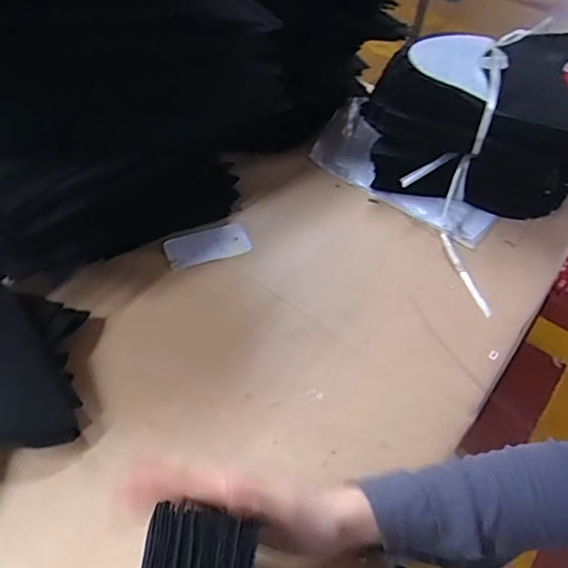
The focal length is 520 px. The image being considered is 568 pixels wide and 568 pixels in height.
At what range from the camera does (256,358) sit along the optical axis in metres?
0.55

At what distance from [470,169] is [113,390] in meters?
0.49

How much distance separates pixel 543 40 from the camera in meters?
0.70

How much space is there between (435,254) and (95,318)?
0.41 m

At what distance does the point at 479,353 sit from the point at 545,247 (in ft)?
0.65

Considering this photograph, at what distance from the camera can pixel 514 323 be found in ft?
1.98

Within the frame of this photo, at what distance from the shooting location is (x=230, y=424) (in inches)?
19.83

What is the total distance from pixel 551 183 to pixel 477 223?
0.305 ft

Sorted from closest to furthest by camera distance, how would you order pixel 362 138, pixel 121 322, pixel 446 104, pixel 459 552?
1. pixel 459 552
2. pixel 121 322
3. pixel 446 104
4. pixel 362 138

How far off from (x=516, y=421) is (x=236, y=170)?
1.12 metres

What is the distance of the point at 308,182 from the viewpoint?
0.71 metres

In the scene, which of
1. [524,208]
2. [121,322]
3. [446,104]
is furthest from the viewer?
[524,208]

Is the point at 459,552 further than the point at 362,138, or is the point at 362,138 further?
the point at 362,138

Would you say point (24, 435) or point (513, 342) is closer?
point (24, 435)

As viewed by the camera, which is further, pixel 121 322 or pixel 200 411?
pixel 121 322

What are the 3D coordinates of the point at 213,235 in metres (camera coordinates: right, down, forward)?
(-0.090, -0.061, 0.653)

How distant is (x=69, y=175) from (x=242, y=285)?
23.0 cm

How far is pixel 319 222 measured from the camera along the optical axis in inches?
26.70

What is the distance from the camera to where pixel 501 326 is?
60.2 cm

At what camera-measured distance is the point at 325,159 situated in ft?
2.42

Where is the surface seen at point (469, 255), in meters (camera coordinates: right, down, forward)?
(0.223, -0.035, 0.653)

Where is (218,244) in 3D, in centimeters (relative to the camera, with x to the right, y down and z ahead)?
(-8.2, -5.0, 64.5)

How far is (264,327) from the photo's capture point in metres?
0.57
